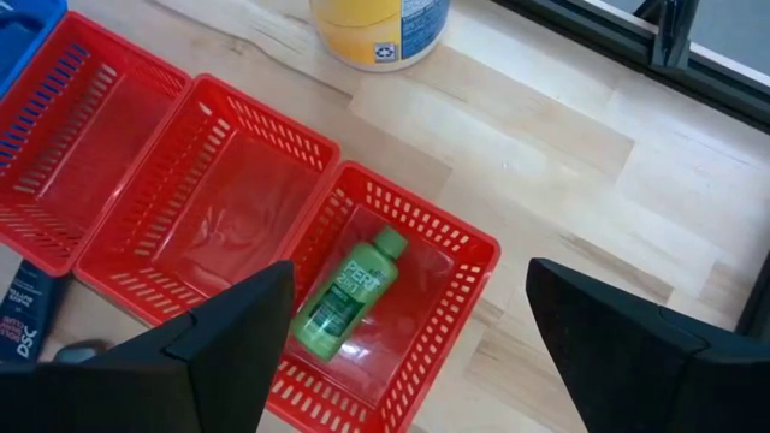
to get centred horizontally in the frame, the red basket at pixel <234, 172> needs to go right.
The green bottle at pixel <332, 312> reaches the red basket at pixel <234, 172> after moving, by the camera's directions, 0.083 metres to the left, 0.098 metres up and 0.045 metres forward.
